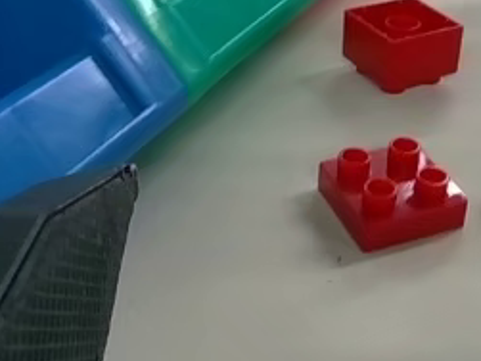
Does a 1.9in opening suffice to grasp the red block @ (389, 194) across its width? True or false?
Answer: true
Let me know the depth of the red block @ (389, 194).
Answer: That's 22.6cm.
